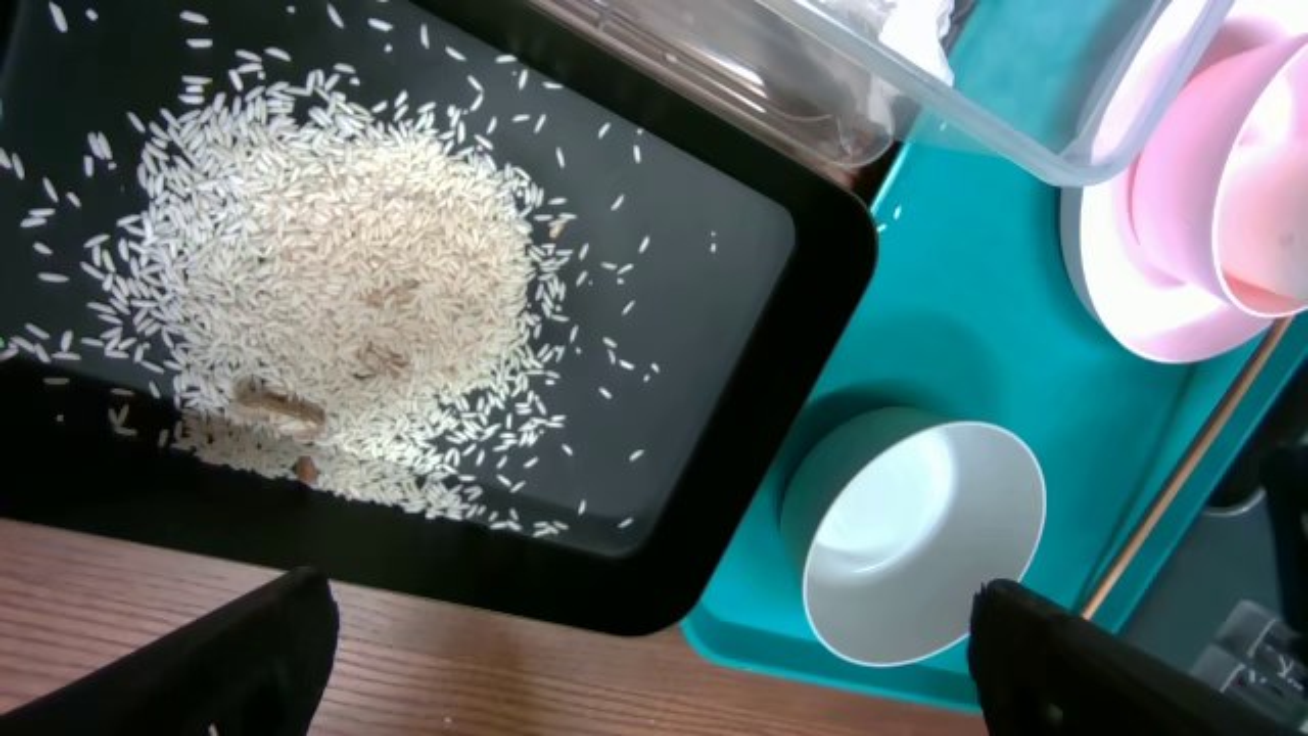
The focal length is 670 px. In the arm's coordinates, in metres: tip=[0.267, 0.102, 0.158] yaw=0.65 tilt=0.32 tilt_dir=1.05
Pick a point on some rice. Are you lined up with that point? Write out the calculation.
Rice: pixel (330, 268)
Where the gripper would land: (521, 318)
Error right in the picture: about -0.062 m
Error up in the picture: about 0.022 m
Picture right, in the arm's axes = (cos(yaw), sin(yaw)) = (cos(0.65), sin(0.65)) = (0.796, 0.605)
Picture up, in the arm's axes = (-sin(yaw), cos(yaw)) = (-0.605, 0.796)
Move = error right * picture right + error up * picture up = -0.062 * (0.796, 0.605) + 0.022 * (-0.605, 0.796) = (-0.063, -0.020) m
New position = tip + move = (0.267, 0.102) + (-0.063, -0.020) = (0.204, 0.082) m
Length of the move = sqrt((-0.063)^2 + (-0.020)^2) = 0.066 m
Lined up (within 0.02 m)? 0.066 >= 0.02, so no
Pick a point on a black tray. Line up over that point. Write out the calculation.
Black tray: pixel (777, 307)
Where the gripper would land: (521, 318)
Error right in the picture: about 0.103 m
Error up in the picture: about 0.000 m
Picture right, in the arm's axes = (cos(yaw), sin(yaw)) = (cos(0.65), sin(0.65)) = (0.796, 0.605)
Picture up, in the arm's axes = (-sin(yaw), cos(yaw)) = (-0.605, 0.796)
Move = error right * picture right + error up * picture up = 0.103 * (0.796, 0.605) + 0.000 * (-0.605, 0.796) = (0.082, 0.062) m
New position = tip + move = (0.267, 0.102) + (0.082, 0.062) = (0.349, 0.164) m
Length of the move = sqrt(0.082^2 + 0.062^2) = 0.103 m
Lined up already (within 0.02 m)? 0.103 >= 0.02, so no
